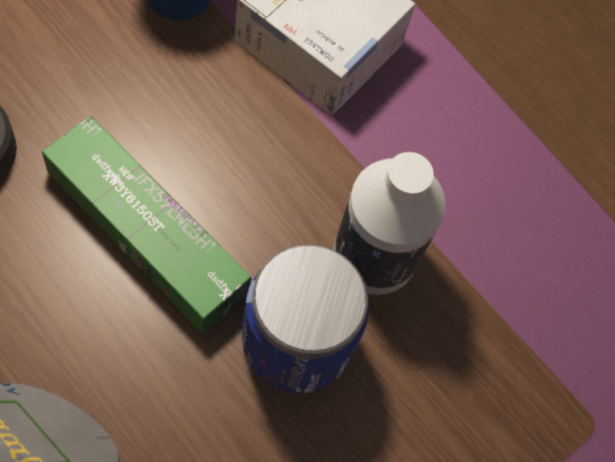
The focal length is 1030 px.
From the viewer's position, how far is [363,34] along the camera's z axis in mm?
821

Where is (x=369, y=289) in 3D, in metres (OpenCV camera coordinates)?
(0.047, 0.045, 0.792)

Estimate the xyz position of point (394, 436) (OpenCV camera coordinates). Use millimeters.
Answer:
(63, 150, 757)

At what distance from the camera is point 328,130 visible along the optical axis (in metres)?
0.853

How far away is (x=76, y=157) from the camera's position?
0.780m

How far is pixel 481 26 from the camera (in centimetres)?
169.5

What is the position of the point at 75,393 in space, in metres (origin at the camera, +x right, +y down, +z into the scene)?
(-0.169, 0.118, 0.745)

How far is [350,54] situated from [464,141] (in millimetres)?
127

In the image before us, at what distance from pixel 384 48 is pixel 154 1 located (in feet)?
0.648

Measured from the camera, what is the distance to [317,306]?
68.8 centimetres

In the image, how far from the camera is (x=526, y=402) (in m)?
0.778

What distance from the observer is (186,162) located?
2.718 feet

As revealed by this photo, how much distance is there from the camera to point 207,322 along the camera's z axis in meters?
0.755

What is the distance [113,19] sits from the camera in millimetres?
875
